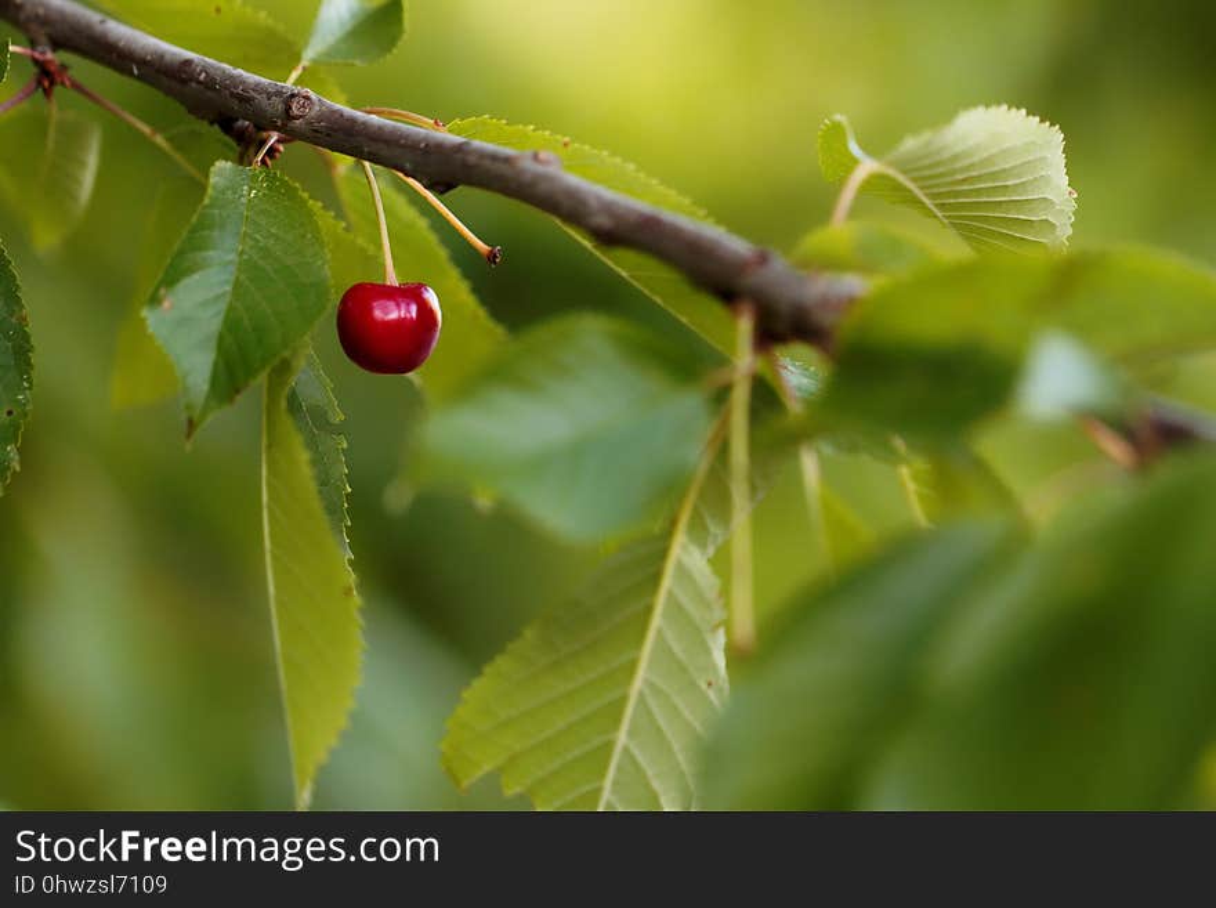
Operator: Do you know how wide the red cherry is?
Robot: 0.8 in.
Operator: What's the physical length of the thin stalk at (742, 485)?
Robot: 2.1 in.
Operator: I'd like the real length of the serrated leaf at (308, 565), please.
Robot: 3.5 in.
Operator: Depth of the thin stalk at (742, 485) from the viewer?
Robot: 12.5 in.
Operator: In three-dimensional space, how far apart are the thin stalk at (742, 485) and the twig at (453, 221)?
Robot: 3.8 in.
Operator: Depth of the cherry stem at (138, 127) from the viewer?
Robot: 17.7 in.
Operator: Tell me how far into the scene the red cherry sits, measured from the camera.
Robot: 15.9 in.
